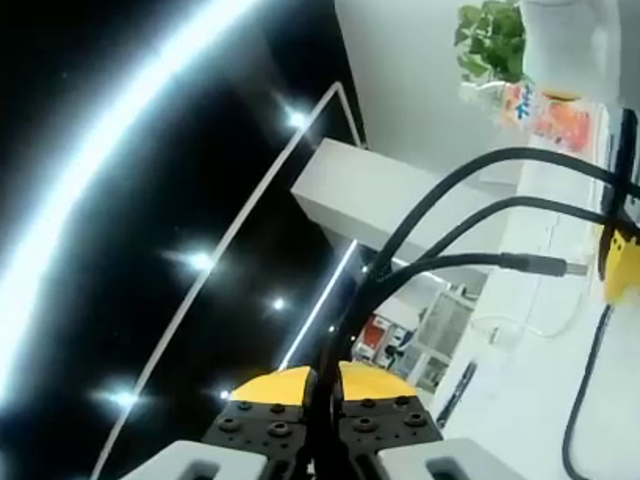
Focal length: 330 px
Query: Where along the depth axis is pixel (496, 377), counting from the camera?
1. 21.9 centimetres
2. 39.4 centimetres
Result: 2.
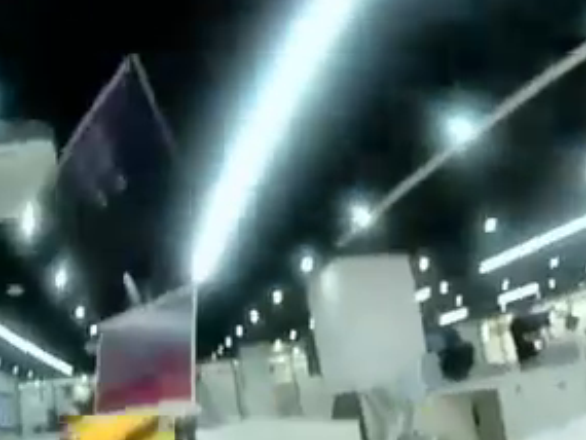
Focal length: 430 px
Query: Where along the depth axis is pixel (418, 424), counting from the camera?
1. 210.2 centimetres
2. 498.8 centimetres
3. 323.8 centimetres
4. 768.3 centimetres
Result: 3.
